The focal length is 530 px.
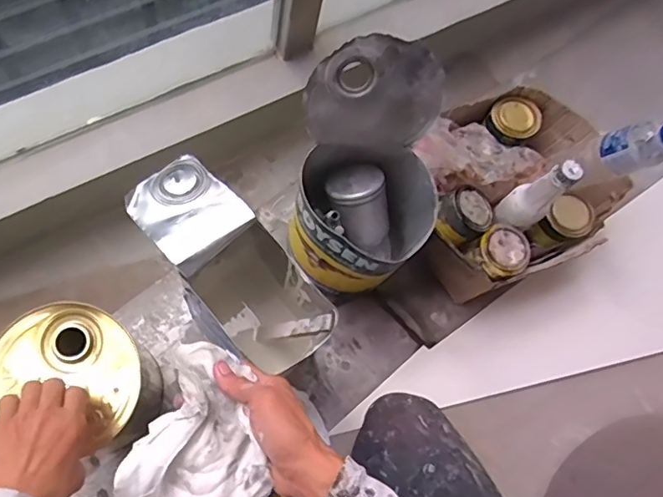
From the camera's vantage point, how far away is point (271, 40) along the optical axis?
2.544 ft

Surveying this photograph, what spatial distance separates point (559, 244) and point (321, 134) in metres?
0.409

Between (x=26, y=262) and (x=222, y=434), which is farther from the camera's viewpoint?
(x=26, y=262)

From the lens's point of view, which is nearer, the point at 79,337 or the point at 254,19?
the point at 79,337

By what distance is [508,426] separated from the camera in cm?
79.5

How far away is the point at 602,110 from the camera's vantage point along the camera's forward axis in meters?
1.115

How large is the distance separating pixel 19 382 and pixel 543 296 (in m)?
0.801

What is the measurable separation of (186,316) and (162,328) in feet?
0.123

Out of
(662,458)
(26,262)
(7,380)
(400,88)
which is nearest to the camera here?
(7,380)

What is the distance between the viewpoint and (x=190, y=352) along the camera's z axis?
47.3 cm

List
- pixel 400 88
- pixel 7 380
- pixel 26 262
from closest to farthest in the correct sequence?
pixel 7 380, pixel 400 88, pixel 26 262

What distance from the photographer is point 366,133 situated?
25.30 inches

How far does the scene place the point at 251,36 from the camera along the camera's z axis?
77.2cm

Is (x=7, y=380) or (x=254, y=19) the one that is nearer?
(x=7, y=380)

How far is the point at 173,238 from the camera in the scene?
532 millimetres

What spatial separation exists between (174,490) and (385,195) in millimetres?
451

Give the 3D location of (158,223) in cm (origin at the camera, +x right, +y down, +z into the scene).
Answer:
(-18.3, -2.6, 54.0)

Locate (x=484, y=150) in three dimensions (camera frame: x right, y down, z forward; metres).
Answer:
(0.218, -0.141, 0.828)

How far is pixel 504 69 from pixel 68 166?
0.740 metres

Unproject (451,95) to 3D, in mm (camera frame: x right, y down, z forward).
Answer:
(213, -281, 1046)

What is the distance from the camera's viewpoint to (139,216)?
551 mm

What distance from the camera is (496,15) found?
0.907 meters

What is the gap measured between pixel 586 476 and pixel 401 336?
0.951 feet
